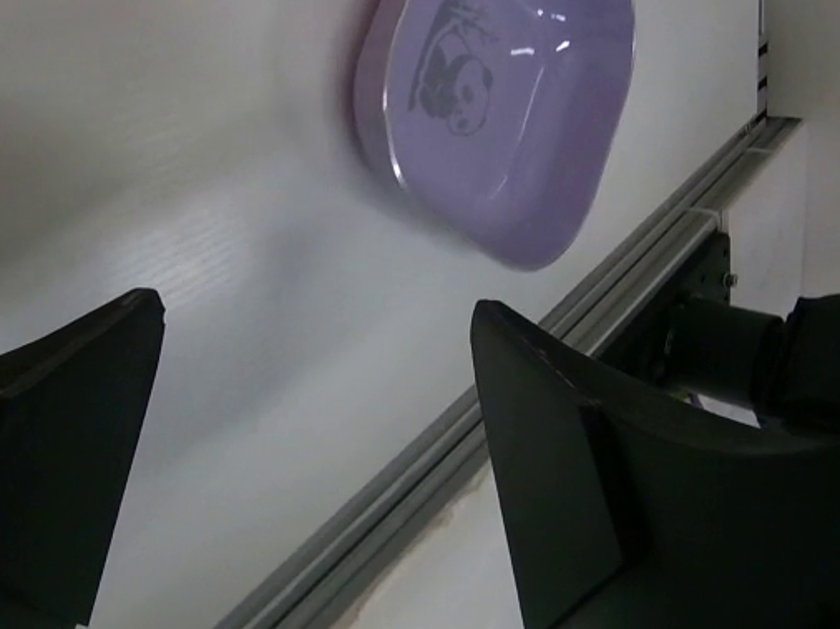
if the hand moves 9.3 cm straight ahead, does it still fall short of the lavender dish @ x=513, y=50 Yes
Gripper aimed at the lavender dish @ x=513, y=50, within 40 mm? No
